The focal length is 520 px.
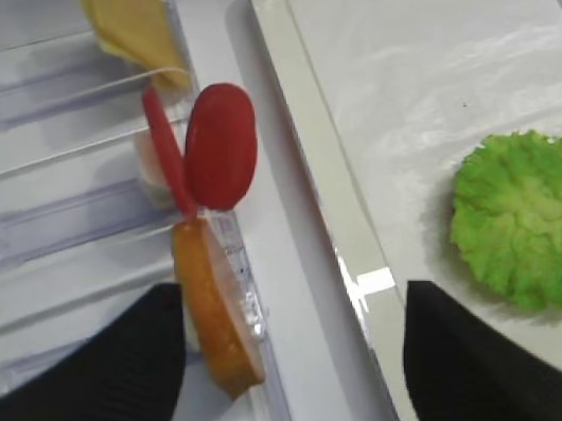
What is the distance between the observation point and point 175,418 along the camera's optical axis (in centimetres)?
31.8

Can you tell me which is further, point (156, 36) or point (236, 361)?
point (156, 36)

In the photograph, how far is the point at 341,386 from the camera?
1.048 ft

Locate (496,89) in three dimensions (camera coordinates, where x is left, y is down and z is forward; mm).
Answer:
(-159, -89, 381)

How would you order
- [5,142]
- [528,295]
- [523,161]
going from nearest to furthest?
[528,295] < [523,161] < [5,142]

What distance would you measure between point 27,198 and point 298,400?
0.234 meters

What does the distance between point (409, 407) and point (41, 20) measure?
403 mm

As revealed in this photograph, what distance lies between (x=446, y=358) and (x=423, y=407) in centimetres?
2.0

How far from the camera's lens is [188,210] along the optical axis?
31.0 centimetres

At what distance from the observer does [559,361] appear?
31.5cm

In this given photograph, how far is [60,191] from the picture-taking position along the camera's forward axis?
37.6 cm

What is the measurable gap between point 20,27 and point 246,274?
284 millimetres

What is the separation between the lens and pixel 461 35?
0.400 metres

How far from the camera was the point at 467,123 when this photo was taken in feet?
1.223

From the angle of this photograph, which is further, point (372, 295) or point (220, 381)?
point (372, 295)

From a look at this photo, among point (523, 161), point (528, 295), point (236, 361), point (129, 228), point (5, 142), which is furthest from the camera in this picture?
point (5, 142)

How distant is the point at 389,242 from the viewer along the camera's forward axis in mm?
346

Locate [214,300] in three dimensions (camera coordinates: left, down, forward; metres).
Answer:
(0.031, 0.042, 0.243)

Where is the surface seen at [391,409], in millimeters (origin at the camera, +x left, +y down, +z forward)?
(-64, 115, 304)

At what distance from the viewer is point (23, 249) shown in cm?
36.2

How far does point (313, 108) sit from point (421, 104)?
0.080 m

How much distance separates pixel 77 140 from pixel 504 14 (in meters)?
0.342

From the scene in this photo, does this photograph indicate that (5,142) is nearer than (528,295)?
No
